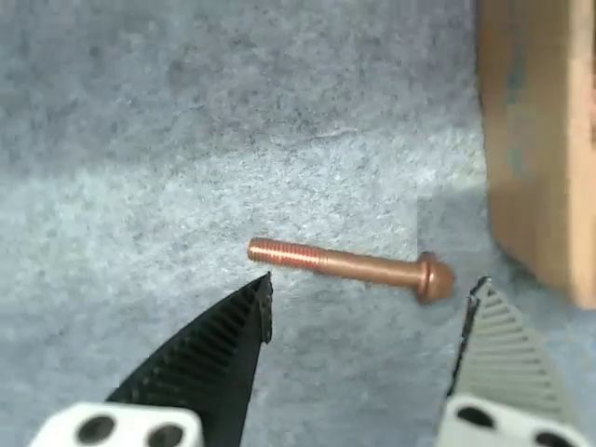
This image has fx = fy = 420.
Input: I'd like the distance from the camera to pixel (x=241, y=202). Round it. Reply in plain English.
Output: Pixel (x=241, y=202) sits about 6 inches away.
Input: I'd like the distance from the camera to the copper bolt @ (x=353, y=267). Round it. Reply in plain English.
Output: The copper bolt @ (x=353, y=267) sits about 6 inches away.
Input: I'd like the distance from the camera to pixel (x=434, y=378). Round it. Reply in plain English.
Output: Pixel (x=434, y=378) sits about 7 inches away.
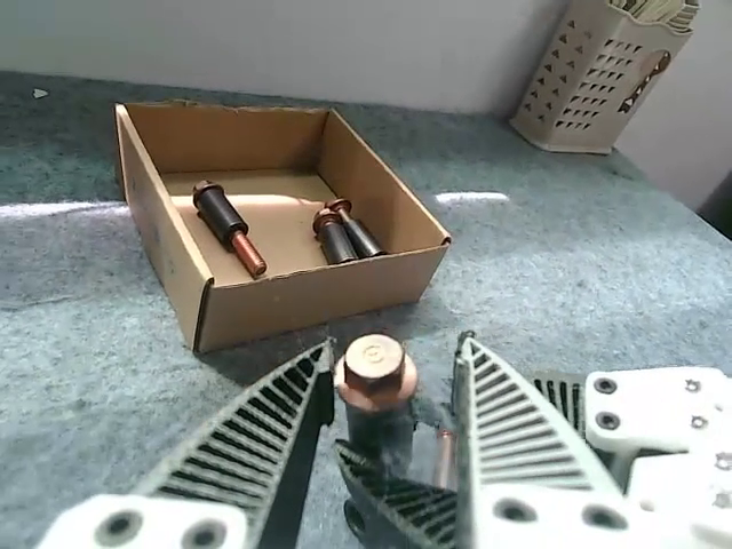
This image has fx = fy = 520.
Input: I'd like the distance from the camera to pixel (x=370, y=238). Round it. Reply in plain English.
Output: Pixel (x=370, y=238) sits about 13 inches away.
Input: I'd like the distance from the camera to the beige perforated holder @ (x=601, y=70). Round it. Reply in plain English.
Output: The beige perforated holder @ (x=601, y=70) sits about 22 inches away.
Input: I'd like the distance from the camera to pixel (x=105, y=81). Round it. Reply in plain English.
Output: Pixel (x=105, y=81) sits about 16 inches away.
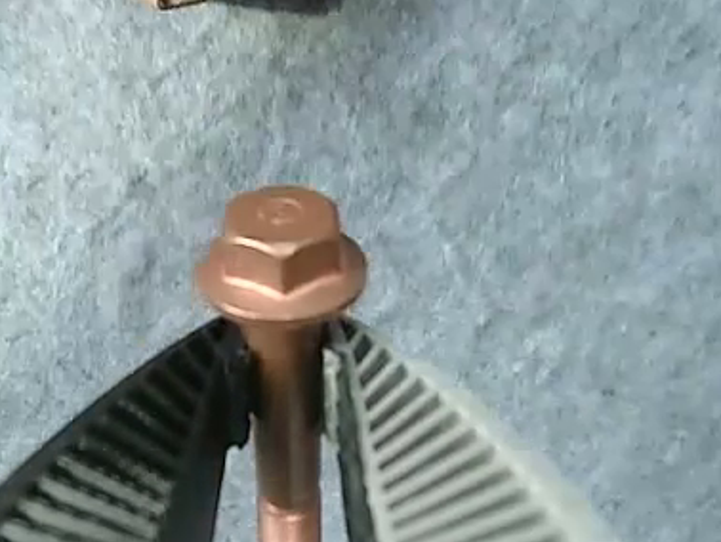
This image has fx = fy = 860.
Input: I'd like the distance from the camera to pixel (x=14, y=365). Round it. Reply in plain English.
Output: Pixel (x=14, y=365) sits about 10 inches away.
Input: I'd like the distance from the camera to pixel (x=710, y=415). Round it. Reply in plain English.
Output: Pixel (x=710, y=415) sits about 9 inches away.
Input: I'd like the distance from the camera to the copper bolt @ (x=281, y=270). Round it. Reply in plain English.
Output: The copper bolt @ (x=281, y=270) sits about 4 inches away.
